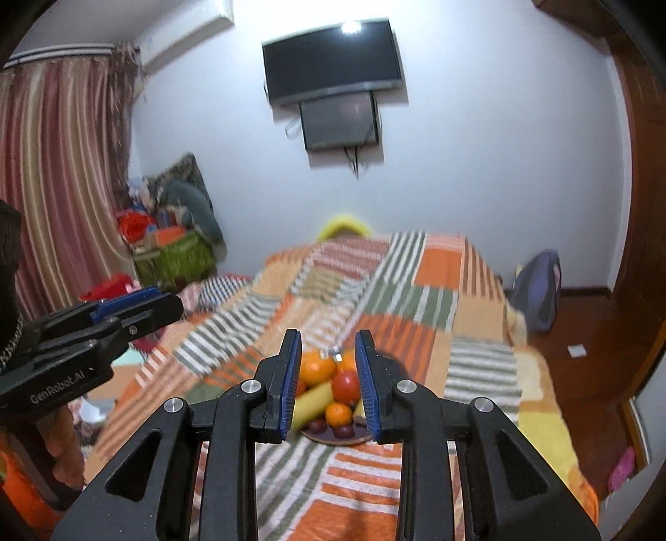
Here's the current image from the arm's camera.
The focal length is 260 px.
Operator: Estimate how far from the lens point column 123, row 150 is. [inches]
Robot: Roughly 53.6 inches
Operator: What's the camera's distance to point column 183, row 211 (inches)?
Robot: Roughly 56.9 inches
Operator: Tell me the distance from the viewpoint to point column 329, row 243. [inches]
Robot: Roughly 30.6 inches
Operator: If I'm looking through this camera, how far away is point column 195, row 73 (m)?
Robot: Roughly 1.179 meters
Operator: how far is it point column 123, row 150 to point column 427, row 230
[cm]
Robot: Roughly 226.6 centimeters
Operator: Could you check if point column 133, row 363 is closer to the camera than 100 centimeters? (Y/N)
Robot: Y
